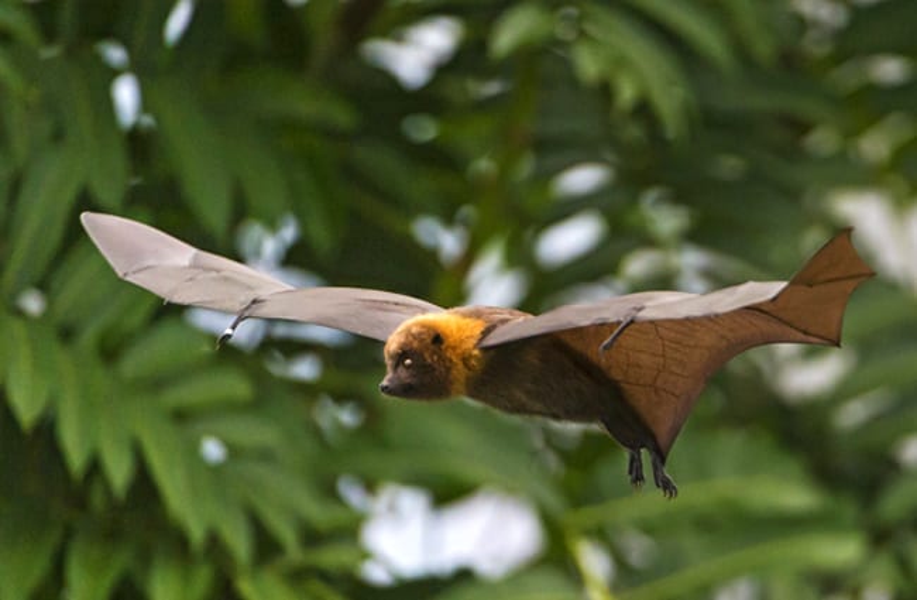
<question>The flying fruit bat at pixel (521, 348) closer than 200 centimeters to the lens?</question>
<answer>no</answer>
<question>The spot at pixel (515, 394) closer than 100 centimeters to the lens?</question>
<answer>no</answer>
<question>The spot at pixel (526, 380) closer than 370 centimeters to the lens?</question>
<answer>yes</answer>
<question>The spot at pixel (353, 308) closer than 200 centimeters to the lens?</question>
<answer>no</answer>
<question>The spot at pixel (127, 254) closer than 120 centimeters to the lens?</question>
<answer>no</answer>
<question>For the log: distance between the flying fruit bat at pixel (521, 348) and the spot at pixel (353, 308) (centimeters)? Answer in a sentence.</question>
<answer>The actual distance between the flying fruit bat at pixel (521, 348) and the spot at pixel (353, 308) is close to 18.7 centimeters.</answer>
